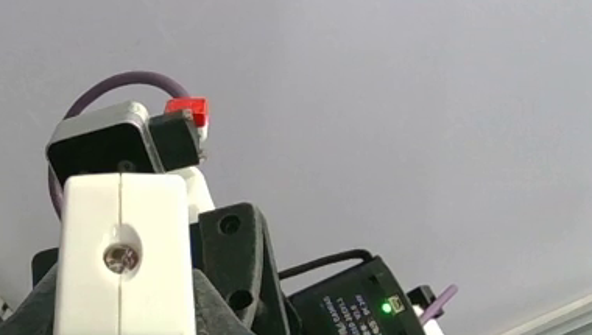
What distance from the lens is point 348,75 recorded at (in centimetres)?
76.4

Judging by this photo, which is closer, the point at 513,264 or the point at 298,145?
the point at 298,145

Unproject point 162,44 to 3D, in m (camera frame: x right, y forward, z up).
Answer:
(-0.145, 0.729, 0.134)

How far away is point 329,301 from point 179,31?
481 millimetres

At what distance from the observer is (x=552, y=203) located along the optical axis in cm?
84.7

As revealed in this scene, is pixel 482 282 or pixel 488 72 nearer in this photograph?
pixel 488 72

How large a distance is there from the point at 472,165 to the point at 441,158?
36 millimetres

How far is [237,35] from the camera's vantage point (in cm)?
73.4

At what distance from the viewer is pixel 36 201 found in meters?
0.777

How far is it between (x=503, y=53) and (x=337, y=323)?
53.8 centimetres

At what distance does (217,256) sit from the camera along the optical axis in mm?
229

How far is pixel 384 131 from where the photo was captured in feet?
2.599

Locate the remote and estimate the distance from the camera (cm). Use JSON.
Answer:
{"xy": [123, 299], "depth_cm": 9.1}

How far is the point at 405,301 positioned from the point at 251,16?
481 millimetres

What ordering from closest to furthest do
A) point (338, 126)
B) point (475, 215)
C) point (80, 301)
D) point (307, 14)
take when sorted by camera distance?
point (80, 301) → point (307, 14) → point (338, 126) → point (475, 215)

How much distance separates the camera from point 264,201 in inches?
31.84

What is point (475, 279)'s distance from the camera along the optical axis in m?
0.874

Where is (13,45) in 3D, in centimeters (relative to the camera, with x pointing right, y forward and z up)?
(-31.4, 71.3, 13.8)
